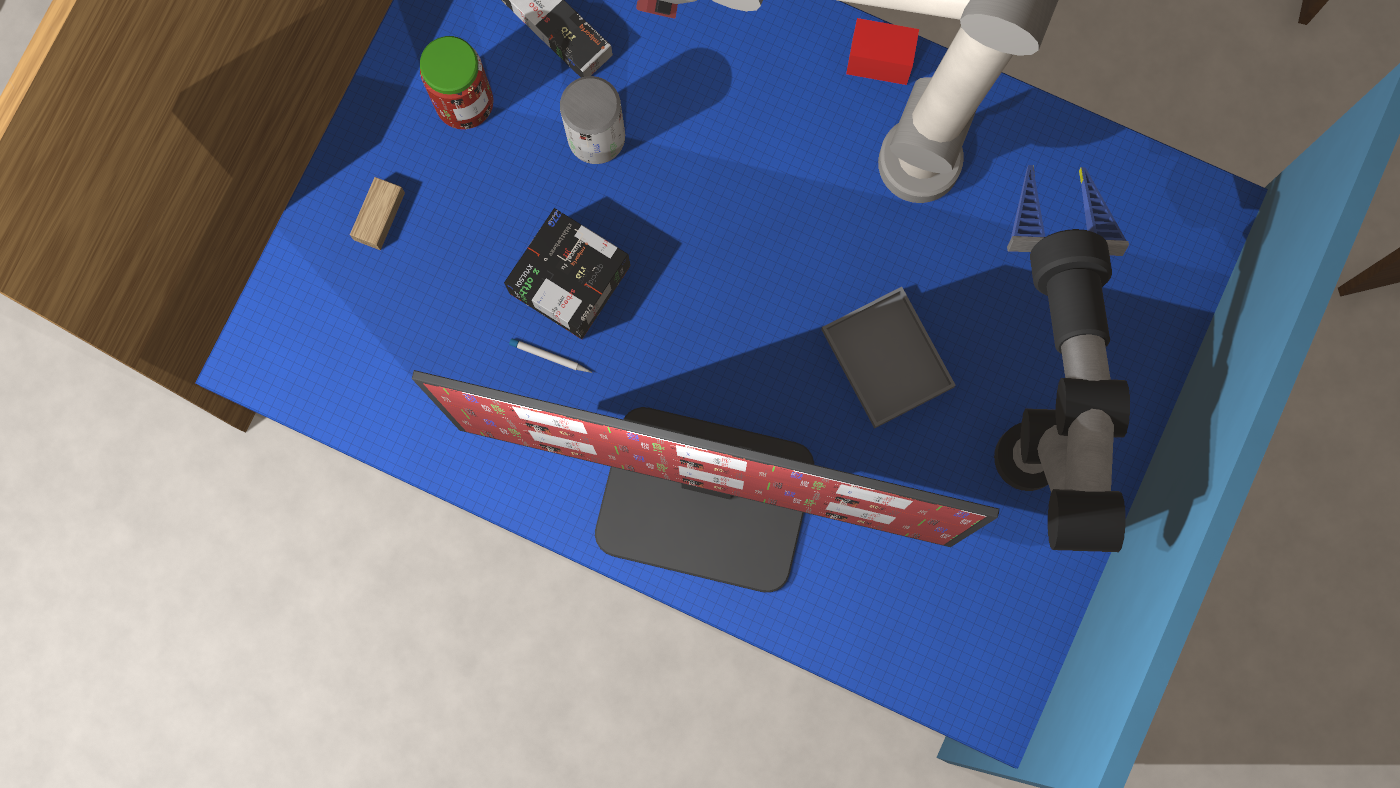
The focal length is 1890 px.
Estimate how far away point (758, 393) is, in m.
2.112
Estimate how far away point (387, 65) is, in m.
2.175
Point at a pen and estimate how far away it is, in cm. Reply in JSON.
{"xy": [547, 355], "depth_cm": 211.1}
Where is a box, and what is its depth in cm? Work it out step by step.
Location: (567, 273)
Endpoints: (541, 313), (594, 233)
Span in pixels = √((594 − 541)² + (313 − 233)²) = 96 px
True span ≈ 10.6 cm
Distance from the camera = focal length × true span ÷ span in pixels = 1890 × 10.6 ÷ 96 = 208.7 cm
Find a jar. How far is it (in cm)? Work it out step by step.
Location: (456, 82)
Endpoints: (429, 94), (483, 70)
Span in pixels = √((483 − 429)² + (94 − 70)²) = 59 px
True span ≈ 6.4 cm
Distance from the camera = focal length × true span ÷ span in pixels = 1890 × 6.4 ÷ 59 = 205.0 cm
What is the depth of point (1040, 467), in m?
2.005
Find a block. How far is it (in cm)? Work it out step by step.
Location: (377, 213)
Endpoints: (364, 243), (390, 183)
Span in pixels = √((390 − 364)² + (243 − 183)²) = 65 px
True span ≈ 7.4 cm
Distance from the camera = focal length × true span ÷ span in pixels = 1890 × 7.4 ÷ 65 = 215.2 cm
